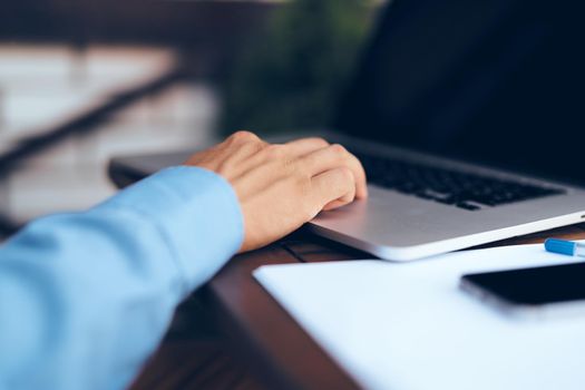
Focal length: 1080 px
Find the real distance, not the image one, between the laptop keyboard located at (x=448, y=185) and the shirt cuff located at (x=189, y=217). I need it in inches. 10.9 inches
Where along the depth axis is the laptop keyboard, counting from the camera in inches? 34.2 inches
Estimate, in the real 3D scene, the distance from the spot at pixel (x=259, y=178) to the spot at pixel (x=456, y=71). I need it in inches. 17.0 inches
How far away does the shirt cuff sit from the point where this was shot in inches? 26.3 inches
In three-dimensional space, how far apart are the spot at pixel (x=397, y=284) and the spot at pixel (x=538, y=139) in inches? 14.0 inches
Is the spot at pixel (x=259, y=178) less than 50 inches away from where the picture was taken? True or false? true
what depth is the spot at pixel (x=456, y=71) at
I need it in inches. 43.5 inches
